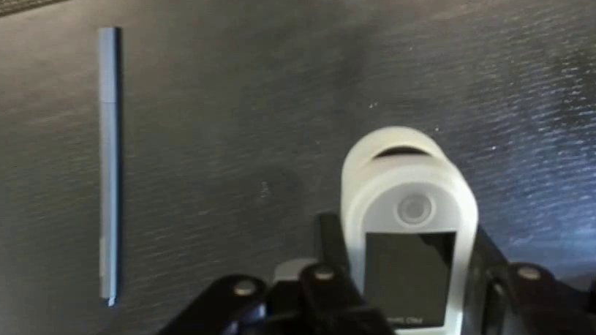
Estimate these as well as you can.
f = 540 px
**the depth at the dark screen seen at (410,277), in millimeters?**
approx. 145 millimeters

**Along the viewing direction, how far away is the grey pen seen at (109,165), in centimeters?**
approx. 29.5 centimeters

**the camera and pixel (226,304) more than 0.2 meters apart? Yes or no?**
no

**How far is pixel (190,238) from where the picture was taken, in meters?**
approx. 0.311 meters

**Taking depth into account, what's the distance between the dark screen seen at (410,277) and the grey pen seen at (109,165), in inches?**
approx. 8.0 inches

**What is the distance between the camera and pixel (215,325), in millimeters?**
approx. 104 millimeters

